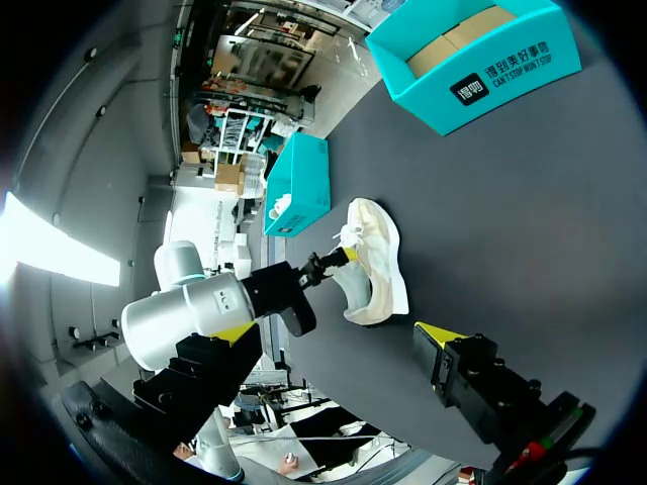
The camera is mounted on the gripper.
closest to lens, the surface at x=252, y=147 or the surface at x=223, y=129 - The surface at x=223, y=129
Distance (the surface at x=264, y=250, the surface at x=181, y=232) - 13 feet
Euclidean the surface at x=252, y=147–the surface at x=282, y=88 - 4 feet
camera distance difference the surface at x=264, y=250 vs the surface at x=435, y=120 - 4 feet
